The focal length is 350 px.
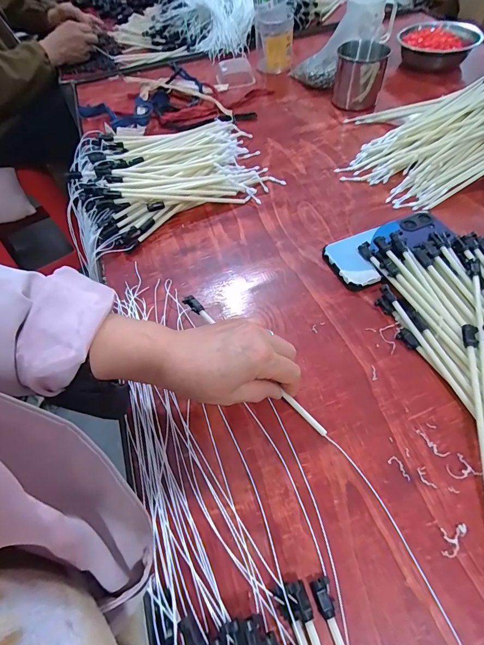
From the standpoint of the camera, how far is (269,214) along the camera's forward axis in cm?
51.4

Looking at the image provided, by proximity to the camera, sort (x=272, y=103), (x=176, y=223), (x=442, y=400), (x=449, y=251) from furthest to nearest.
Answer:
1. (x=272, y=103)
2. (x=176, y=223)
3. (x=449, y=251)
4. (x=442, y=400)

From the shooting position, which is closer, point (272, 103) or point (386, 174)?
point (386, 174)

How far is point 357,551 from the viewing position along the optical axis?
275 millimetres

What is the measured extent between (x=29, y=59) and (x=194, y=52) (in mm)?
387

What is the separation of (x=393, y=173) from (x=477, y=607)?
0.531 m

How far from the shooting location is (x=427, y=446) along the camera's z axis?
315mm

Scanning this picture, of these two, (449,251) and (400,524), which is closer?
(400,524)

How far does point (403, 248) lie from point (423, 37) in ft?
2.228

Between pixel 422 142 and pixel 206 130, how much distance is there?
34.8 centimetres

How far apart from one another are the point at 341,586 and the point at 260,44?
1009 mm

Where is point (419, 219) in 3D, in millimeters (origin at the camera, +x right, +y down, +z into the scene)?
(241, -140, 470)

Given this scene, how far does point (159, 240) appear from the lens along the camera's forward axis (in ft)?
1.625

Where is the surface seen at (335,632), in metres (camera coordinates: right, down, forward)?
(0.065, 0.216, 0.242)

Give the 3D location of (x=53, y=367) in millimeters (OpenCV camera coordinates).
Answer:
(-142, 34, 261)

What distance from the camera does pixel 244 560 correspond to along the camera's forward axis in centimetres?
27.4

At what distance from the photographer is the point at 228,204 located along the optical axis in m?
0.532

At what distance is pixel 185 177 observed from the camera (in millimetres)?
527

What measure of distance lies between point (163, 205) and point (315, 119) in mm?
385

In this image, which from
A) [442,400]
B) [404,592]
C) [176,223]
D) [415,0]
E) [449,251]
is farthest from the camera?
[415,0]

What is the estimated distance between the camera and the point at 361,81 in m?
0.664

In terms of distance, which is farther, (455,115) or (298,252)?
(455,115)

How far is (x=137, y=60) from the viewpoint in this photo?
899 mm
